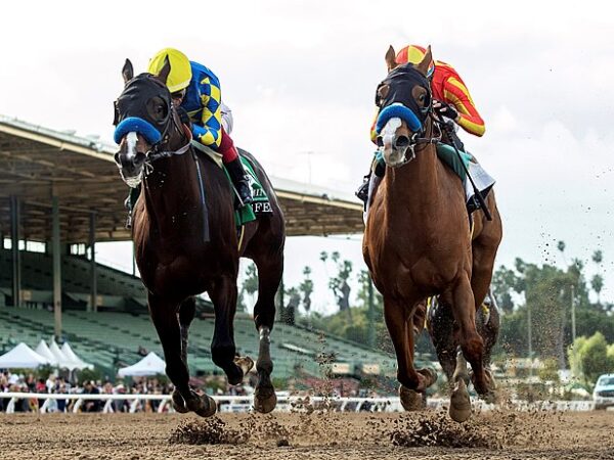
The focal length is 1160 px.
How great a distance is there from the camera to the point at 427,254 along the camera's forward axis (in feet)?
25.5

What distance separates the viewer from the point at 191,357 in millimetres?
32594

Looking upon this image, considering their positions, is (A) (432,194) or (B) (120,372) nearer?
(A) (432,194)

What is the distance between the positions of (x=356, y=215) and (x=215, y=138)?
30991 mm

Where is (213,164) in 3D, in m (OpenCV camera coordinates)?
(-0.71, -0.50, 8.87)

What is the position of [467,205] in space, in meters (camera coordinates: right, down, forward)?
(1.17, -0.18, 8.52)

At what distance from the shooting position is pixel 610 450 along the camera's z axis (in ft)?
25.8

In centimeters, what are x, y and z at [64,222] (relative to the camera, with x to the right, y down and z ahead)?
(-918, -29, 4416)

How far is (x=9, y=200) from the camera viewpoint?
117 ft

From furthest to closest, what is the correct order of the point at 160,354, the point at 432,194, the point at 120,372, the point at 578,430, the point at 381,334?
1. the point at 160,354
2. the point at 120,372
3. the point at 381,334
4. the point at 578,430
5. the point at 432,194

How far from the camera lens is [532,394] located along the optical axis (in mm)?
15164

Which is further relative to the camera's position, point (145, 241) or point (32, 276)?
point (32, 276)

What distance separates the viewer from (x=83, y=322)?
36812 millimetres

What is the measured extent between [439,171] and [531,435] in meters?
2.51

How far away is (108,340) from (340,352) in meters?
10.1

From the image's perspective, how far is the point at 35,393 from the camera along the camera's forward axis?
21500 mm

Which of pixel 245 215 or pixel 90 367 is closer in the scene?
pixel 245 215

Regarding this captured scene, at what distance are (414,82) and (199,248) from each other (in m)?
1.97

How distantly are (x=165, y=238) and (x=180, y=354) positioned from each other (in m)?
0.99

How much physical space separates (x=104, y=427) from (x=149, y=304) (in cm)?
583

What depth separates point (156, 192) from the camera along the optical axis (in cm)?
823

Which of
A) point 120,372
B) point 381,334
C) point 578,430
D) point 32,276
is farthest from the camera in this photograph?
point 32,276

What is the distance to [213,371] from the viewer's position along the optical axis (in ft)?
105
